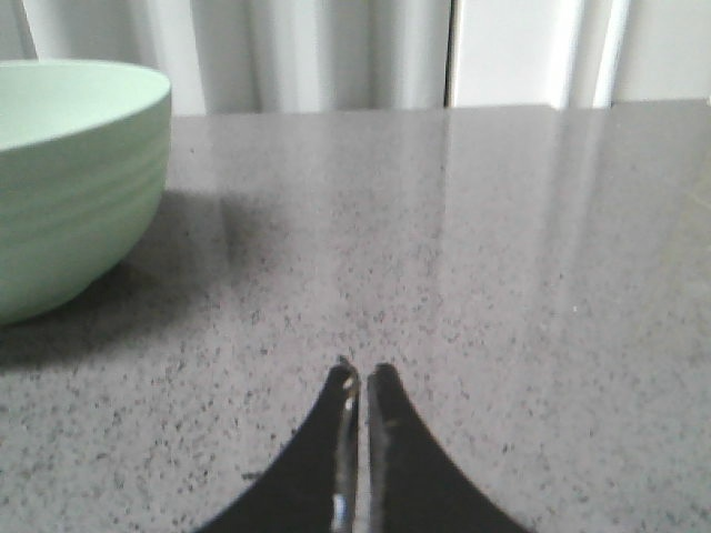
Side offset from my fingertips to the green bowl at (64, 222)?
Estimate: 116 millimeters left.

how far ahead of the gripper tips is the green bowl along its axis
About 111 millimeters along the axis.

